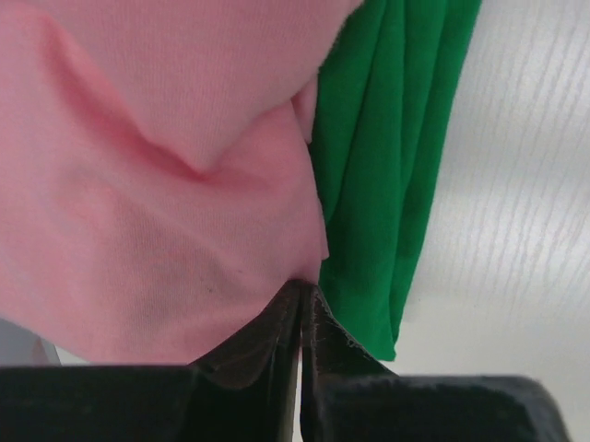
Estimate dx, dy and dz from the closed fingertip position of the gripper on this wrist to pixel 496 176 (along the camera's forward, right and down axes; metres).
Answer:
(0.008, 0.079, -0.044)

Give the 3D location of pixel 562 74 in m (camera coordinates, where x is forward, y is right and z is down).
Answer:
(0.133, 0.095, -0.052)

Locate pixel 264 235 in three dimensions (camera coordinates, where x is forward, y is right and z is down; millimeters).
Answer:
(116, -9, 4)

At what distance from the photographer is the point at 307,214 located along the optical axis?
121 millimetres

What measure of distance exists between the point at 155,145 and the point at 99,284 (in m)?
0.05

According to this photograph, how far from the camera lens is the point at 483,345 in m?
0.20

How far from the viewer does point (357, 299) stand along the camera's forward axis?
0.502 feet

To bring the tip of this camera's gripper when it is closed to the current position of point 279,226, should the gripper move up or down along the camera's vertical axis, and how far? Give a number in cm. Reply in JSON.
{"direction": "up", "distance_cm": 2.4}

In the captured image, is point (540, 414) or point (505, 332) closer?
point (540, 414)

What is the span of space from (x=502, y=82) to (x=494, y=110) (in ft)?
0.04

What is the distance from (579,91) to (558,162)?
0.03 m

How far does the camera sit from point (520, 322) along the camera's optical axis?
183 millimetres

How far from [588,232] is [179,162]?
0.16 m

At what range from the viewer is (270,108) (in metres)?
0.10

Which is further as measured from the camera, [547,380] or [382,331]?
[547,380]

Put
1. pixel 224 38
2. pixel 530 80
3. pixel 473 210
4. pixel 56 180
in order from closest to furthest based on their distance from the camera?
pixel 224 38
pixel 56 180
pixel 530 80
pixel 473 210

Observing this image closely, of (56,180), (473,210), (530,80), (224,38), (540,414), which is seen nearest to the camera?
(540,414)

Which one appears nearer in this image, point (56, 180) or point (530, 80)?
point (56, 180)

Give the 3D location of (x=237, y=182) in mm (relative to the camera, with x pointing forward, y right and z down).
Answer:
(110, -16, -10)

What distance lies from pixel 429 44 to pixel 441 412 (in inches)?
4.44

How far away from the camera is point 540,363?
190 mm

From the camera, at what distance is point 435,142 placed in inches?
5.33

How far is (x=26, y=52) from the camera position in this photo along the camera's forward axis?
3.92 inches

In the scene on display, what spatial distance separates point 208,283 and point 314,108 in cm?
6.2

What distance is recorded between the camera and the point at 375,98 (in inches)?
4.69

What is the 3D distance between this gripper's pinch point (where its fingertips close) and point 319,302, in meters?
0.03

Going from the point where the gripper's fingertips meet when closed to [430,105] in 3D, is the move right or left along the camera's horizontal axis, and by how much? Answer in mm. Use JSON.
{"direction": "right", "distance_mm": 42}
